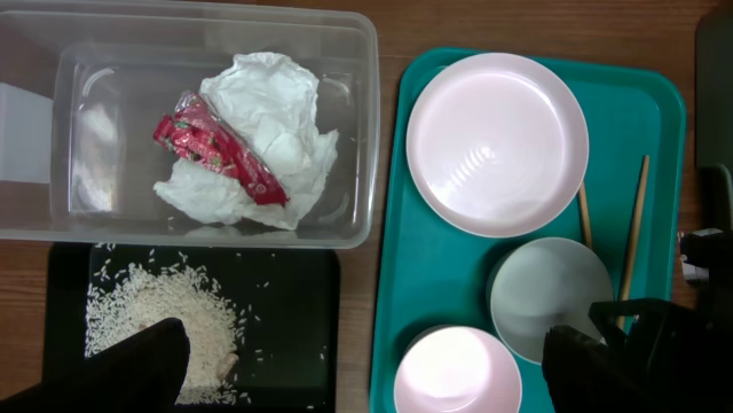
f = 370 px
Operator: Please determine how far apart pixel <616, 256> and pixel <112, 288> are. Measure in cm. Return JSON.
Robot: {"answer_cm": 53.0}
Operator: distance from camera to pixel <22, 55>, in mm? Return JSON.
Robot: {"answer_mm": 317}
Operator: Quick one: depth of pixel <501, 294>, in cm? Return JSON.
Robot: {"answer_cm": 38.7}
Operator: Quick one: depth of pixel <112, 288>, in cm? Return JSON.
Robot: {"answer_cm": 37.6}
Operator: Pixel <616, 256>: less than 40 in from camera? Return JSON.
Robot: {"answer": true}
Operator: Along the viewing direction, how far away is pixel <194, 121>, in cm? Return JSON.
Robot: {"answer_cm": 34.1}
